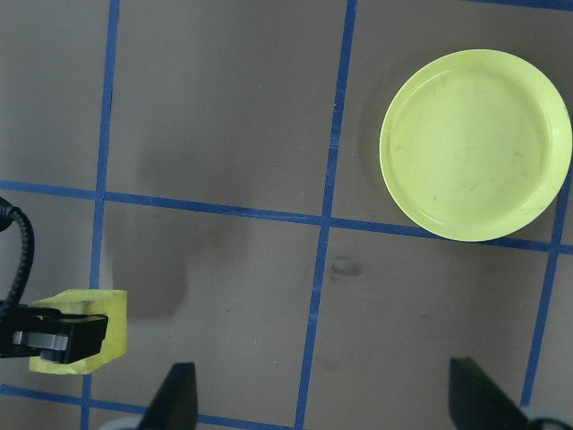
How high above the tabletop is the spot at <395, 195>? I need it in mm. 17
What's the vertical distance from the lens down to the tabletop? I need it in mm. 434
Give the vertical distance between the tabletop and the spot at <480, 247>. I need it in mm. 0
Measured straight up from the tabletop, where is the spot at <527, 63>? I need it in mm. 15
